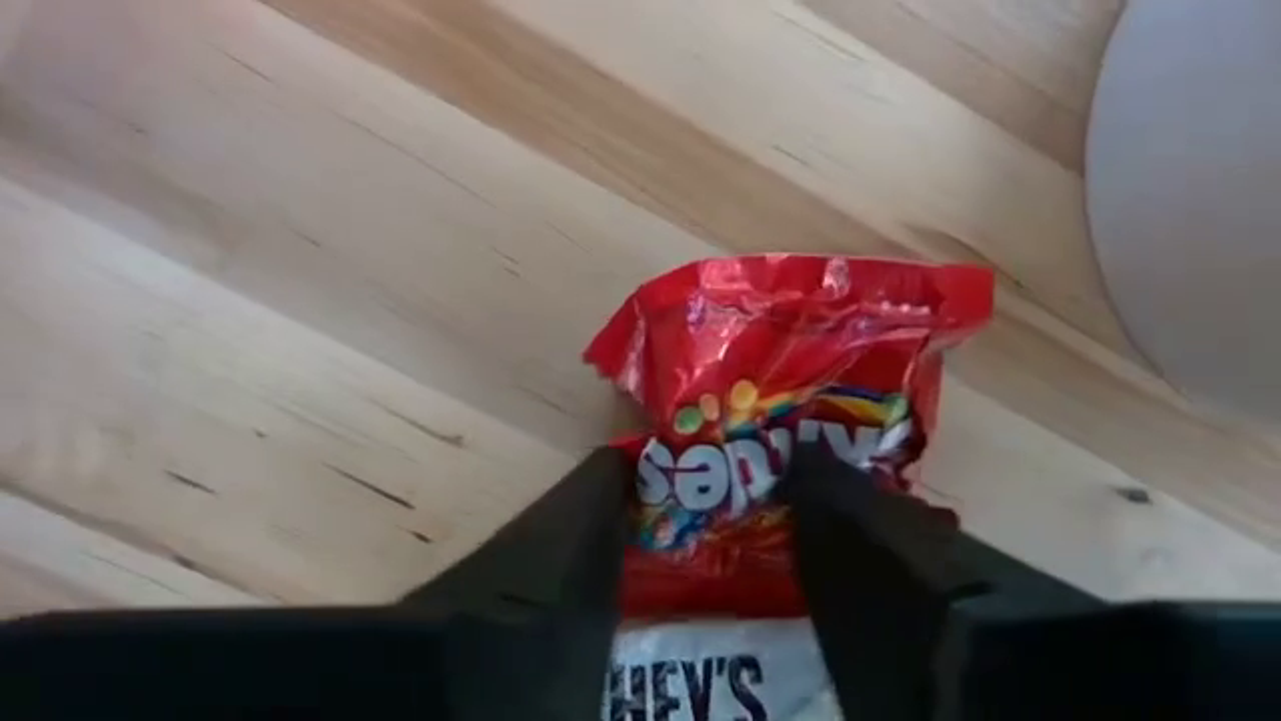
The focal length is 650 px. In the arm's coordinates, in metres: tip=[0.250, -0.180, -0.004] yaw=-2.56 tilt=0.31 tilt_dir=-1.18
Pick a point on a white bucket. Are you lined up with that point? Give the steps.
White bucket: at (1201, 201)
Going straight down, the gripper lands at: (715, 471)
Offset right in the picture ~ 0.069 m
Offset up in the picture ~ 0.042 m
Picture right, in the arm's axes = (cos(yaw), sin(yaw)) = (cos(-2.56), sin(-2.56)) = (-0.836, -0.549)
Picture up, in the arm's axes = (-sin(yaw), cos(yaw)) = (0.549, -0.836)
Move = offset right * picture right + offset up * picture up = 0.069 * (-0.836, -0.549) + 0.042 * (0.549, -0.836) = (-0.035, -0.073) m
Goal = tip + move = (0.250, -0.180) + (-0.035, -0.073) = (0.215, -0.253) m
Distance to move = sqrt((-0.035)**2 + (-0.073)**2) = 0.081 m
Lined up (within 0.02 m)? 0.081 >= 0.02, so no
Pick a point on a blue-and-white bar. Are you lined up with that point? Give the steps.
Blue-and-white bar: at (699, 681)
Going straight down, the gripper lands at: (715, 471)
Offset right in the picture ~ -0.003 m
Offset up in the picture ~ -0.032 m
Picture right, in the arm's axes = (cos(yaw), sin(yaw)) = (cos(-2.56), sin(-2.56)) = (-0.836, -0.549)
Picture up, in the arm's axes = (-sin(yaw), cos(yaw)) = (0.549, -0.836)
Move = offset right * picture right + offset up * picture up = -0.003 * (-0.836, -0.549) + (-0.032) * (0.549, -0.836) = (-0.015, 0.028) m
Goal = tip + move = (0.250, -0.180) + (-0.015, 0.028) = (0.235, -0.152) m
Distance to move = sqrt((-0.015)**2 + 0.028**2) = 0.032 m
Lined up (within 0.02 m)? 0.032 >= 0.02, so no
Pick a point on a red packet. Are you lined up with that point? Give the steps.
Red packet: at (791, 371)
Going straight down, the gripper lands at: (715, 471)
Offset right in the picture ~ 0.010 m
Offset up in the picture ~ 0.017 m
Picture right, in the arm's axes = (cos(yaw), sin(yaw)) = (cos(-2.56), sin(-2.56)) = (-0.836, -0.549)
Picture up, in the arm's axes = (-sin(yaw), cos(yaw)) = (0.549, -0.836)
Move = offset right * picture right + offset up * picture up = 0.010 * (-0.836, -0.549) + 0.017 * (0.549, -0.836) = (0.001, -0.020) m
Goal = tip + move = (0.250, -0.180) + (0.001, -0.020) = (0.251, -0.200) m
Distance to move = sqrt(0.001**2 + (-0.020)**2) = 0.02002 m
Lined up (within 0.02 m)? 0.02002 >= 0.02, so no
